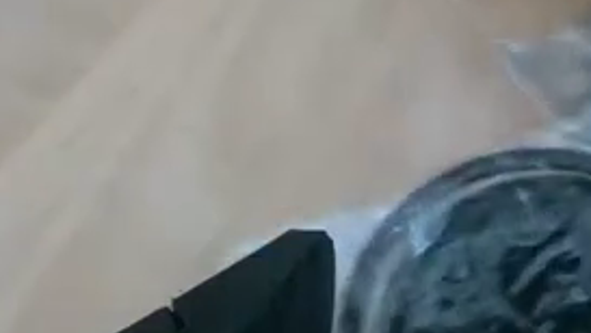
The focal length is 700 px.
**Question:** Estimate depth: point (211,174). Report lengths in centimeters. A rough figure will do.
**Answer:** ~15 cm

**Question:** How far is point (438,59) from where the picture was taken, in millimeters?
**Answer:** ~153 mm

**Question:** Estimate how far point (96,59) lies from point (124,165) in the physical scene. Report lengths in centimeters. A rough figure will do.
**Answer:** ~3 cm

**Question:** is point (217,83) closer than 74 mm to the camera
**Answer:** no

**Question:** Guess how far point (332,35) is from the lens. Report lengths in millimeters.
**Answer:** ~159 mm

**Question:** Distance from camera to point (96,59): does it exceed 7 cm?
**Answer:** yes

